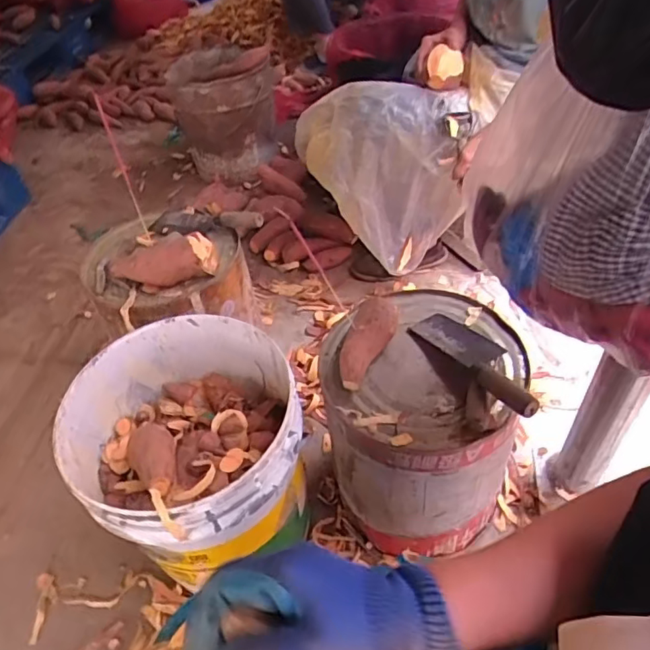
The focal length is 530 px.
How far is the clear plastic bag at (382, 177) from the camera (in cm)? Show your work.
Endpoints: (393, 82), (394, 275)
Real size ~ 36.8 cm
Apparent size = sqrt((394 - 393)**2 + (275 - 82)**2) = 193 px
Depth = focal length * real size / apparent size = 530 * 36.8 / 193 = 101.1 cm
